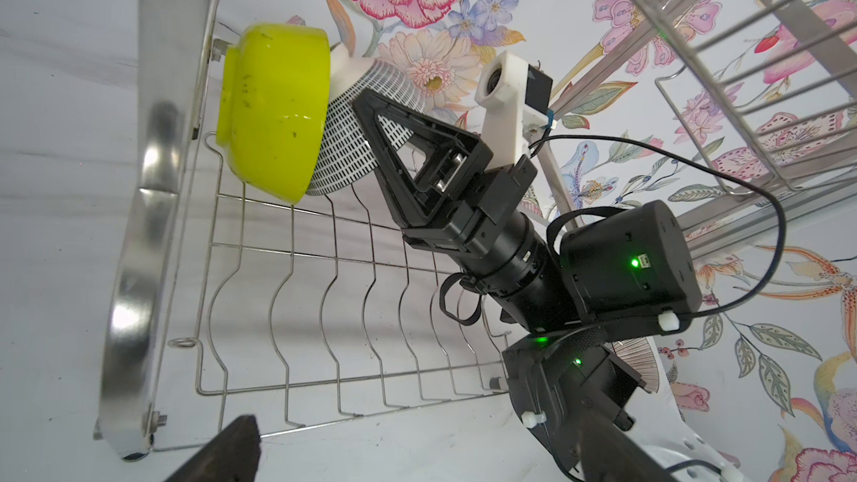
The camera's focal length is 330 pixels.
Would a 90 mm advance along the gripper axis leave the fingertips short of the level of the dark navy bowl at pixel (351, 127)? Yes or no?
Answer:
yes
In this image, should the gripper shift left or right to widen the gap between itself and the dark navy bowl at pixel (351, 127)?
Answer:
right
So in this frame, is the lime green bowl at pixel (271, 110) off to the right or the left of the gripper?
Answer:
left
